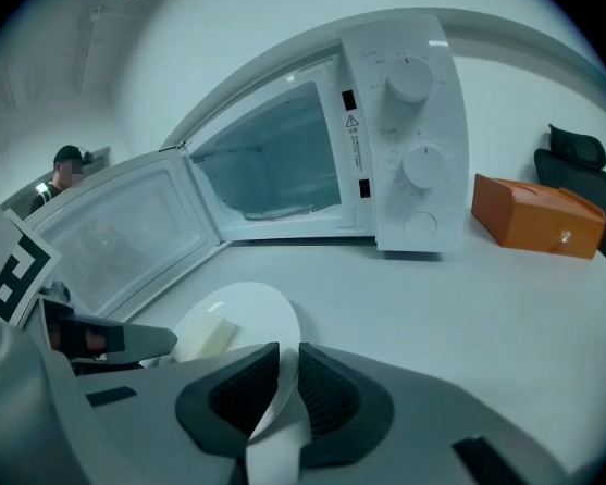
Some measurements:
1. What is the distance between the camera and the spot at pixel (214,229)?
13.9in
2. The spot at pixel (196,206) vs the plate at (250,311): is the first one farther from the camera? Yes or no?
yes
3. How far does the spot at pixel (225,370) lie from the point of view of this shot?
2.3in
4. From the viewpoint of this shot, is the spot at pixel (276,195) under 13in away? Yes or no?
no
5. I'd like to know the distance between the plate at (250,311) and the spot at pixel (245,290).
0.8in
